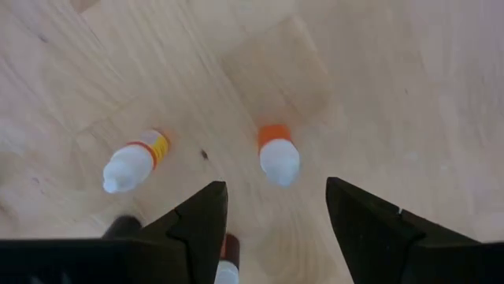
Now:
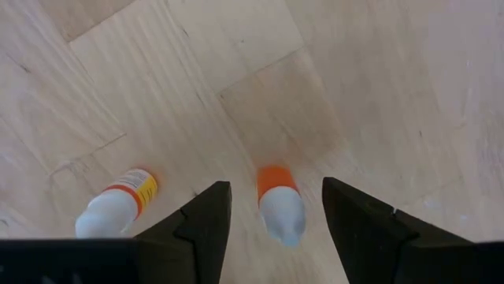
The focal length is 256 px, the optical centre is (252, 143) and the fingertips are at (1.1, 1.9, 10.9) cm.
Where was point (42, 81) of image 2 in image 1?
[59, 51]
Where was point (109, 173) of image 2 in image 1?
[125, 134]
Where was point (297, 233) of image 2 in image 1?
[291, 176]
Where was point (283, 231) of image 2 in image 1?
[280, 174]
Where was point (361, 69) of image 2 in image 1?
[351, 33]
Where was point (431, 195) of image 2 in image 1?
[416, 149]
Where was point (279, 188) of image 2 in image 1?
[277, 140]
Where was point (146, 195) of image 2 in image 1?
[159, 152]
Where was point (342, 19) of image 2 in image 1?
out of view
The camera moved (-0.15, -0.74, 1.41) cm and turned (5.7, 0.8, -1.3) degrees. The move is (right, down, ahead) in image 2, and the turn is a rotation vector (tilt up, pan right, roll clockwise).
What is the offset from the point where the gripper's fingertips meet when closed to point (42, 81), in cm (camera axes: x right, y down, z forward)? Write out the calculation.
Same point in image 1: (59, 51)
Lens distortion: small
With the camera's turn undone = (59, 51) rotated by (-5.7, -0.8, 1.3) degrees = (61, 74)
Parallax in x = 61 - 42 = 19 px
Pixels from centre = 61 - 252 = -191 px
Depth = (focal length × move right - pixels from centre × move ahead) / parallax = (256 × (-0.15) - (-191) × 1.41) / 19 = (-38.4 - (-269.31)) / 19 = 230.91 / 19 = 12.2 cm
Right of the camera ≈ -10.2 cm
Down from the camera ≈ -3.0 cm
Offset = (right, down, depth) - fingertips = (-10.2, -3.0, 12.2) - (1.1, 1.9, 10.9) = (-11.3, -4.9, 1.3) cm
Between the fingers? no
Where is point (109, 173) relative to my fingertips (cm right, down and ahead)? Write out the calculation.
Same point in image 1: (125, 134)
Lens distortion: small
With the camera's turn undone = (125, 134) rotated by (-5.7, -0.8, 1.3) degrees = (120, 157)
Parallax in y = 157 - 173 = -16 px
Pixels from centre = 157 - 143 = 14 px
Depth = (focal length × move down - pixels from centre × move ahead) / parallax = (256 × (-0.74) - 14 × 1.41) / (-16) = (-189.44 - 19.74) / (-16) = -209.18 / (-16) = 13.1 cm
Right of the camera = (x - centre x) × depth / focal length = (109 - 252) × 13.1 / 256 = -7.3 cm
Down from the camera = (y - centre y) × depth / focal length = (173 - 143) × 13.1 / 256 = 1.5 cm
Offset = (right, down, depth) - fingertips = (-7.3, 1.5, 13.1) - (1.1, 1.9, 10.9) = (-8.4, -0.4, 2.2) cm
Between the fingers? no
